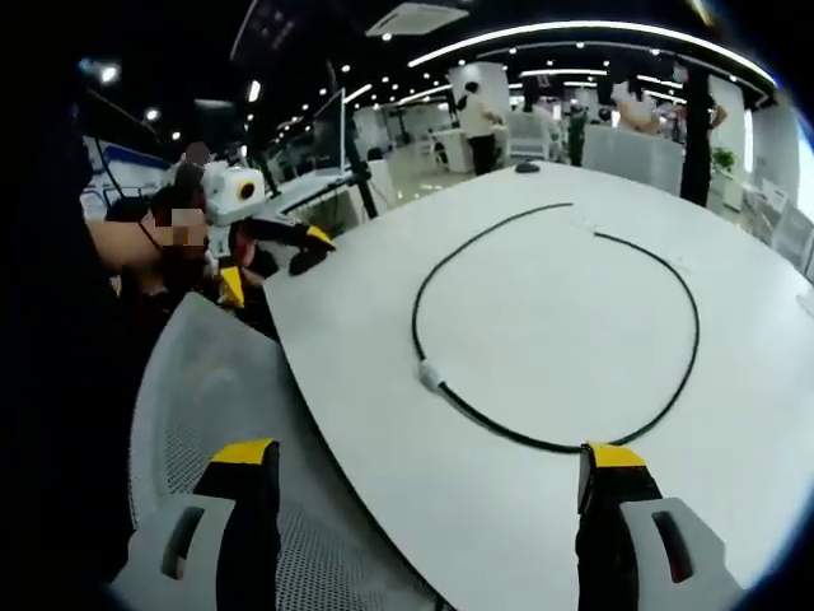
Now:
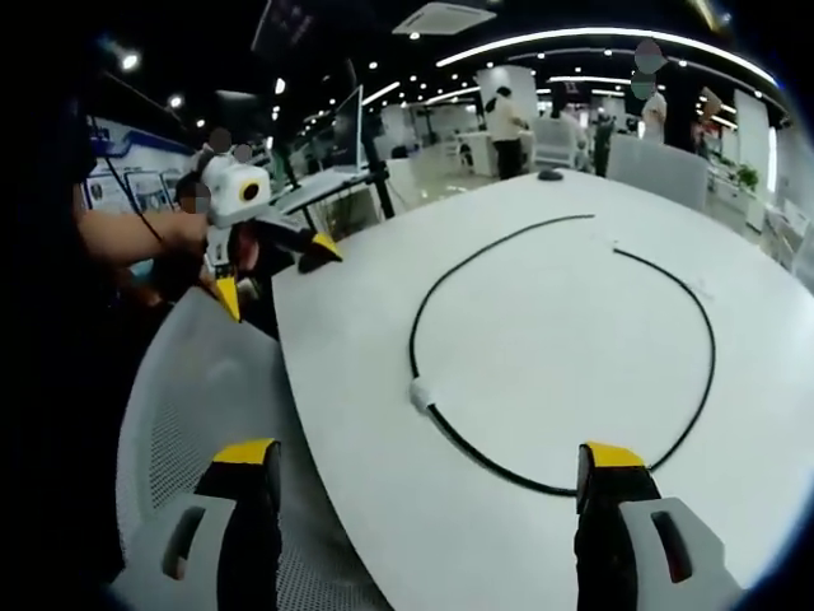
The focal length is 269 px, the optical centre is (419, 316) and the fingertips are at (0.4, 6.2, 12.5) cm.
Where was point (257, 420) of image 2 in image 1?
[264, 415]
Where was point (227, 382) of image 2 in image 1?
[232, 380]
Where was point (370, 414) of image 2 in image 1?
[382, 397]
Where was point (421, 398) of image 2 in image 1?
[431, 378]
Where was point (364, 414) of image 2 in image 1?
[375, 397]
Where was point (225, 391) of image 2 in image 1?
[232, 389]
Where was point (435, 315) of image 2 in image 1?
[433, 302]
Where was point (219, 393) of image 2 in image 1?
[226, 391]
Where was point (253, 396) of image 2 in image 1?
[259, 393]
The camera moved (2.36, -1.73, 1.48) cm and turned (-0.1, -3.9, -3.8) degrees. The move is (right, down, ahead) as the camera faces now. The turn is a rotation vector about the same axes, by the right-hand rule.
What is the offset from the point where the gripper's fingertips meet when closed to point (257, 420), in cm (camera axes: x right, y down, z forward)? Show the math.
Match in image 1: (264, 415)
Lens distortion: too large to triangulate
Depth ≈ 25.8 cm
Right of the camera ≈ -19.0 cm
Down from the camera ≈ 12.3 cm
Offset = (right, down, depth) − fingertips = (-19.0, 12.3, 25.8) − (0.4, 6.2, 12.5) = (-19.4, 6.1, 13.3) cm
Is that point where the fingertips would close? no
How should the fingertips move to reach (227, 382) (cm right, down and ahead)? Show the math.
Match in image 1: (232, 380)
Lens distortion: too large to triangulate
Depth ≈ 25.5 cm
Right of the camera ≈ -23.0 cm
Down from the camera ≈ 7.9 cm
Offset = (right, down, depth) − fingertips = (-23.0, 7.9, 25.5) − (0.4, 6.2, 12.5) = (-23.4, 1.7, 13.0) cm
Is that point where the fingertips would close? no
